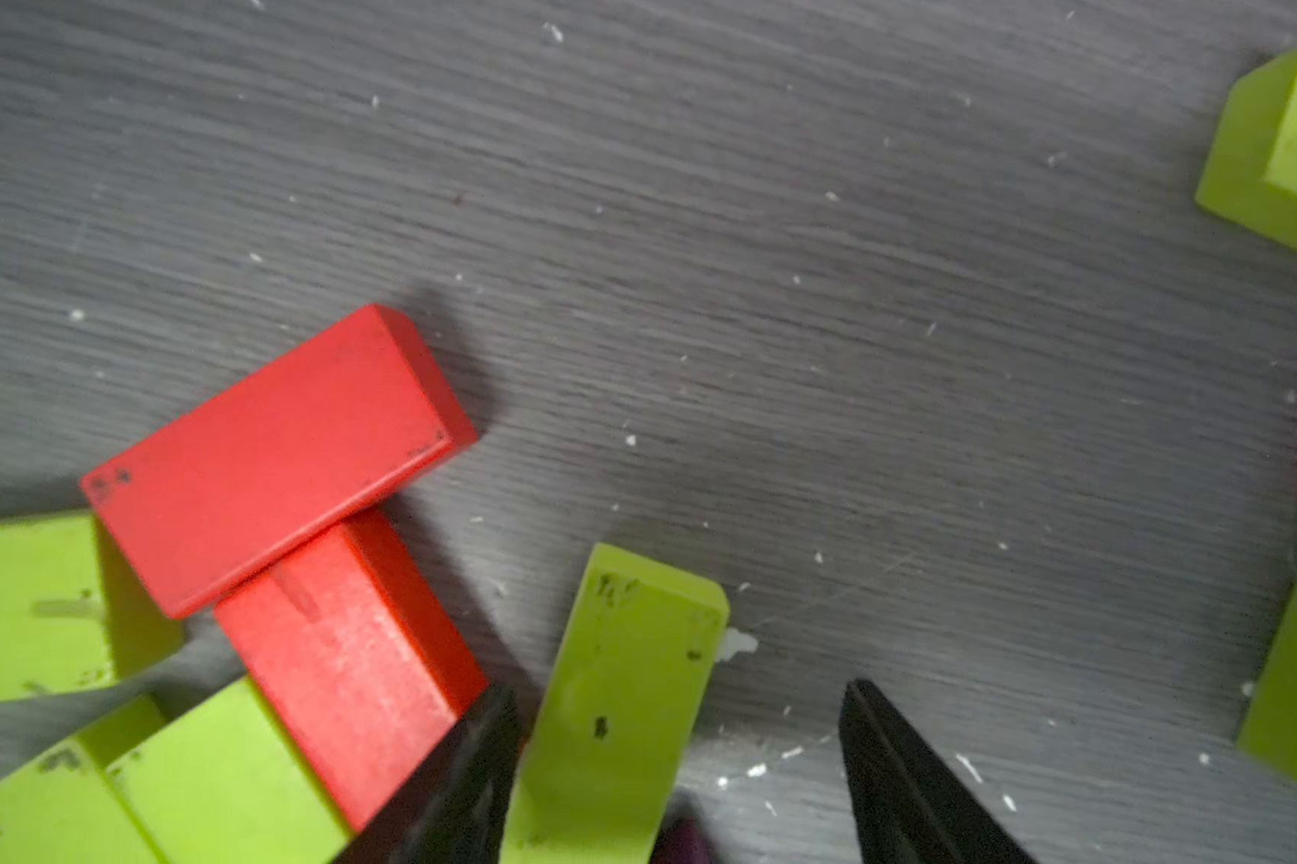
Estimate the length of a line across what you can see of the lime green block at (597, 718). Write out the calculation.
Physical size ≈ 2.8 cm
Endpoints: (543, 700), (684, 747)
Apparent size = √((684 − 543)² + (747 − 700)²) = 149 px
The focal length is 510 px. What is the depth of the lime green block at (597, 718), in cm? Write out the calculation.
Distance = focal length × physical size / apparent size = 510 × 2.8 / 149 = 9.6 cm
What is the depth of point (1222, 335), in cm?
11.7
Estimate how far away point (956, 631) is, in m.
0.115
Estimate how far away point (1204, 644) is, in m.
0.119
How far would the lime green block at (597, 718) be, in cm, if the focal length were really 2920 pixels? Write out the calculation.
Distance = focal length × physical size / apparent size = 2920 × 2.8 / 149 = 54.9 cm
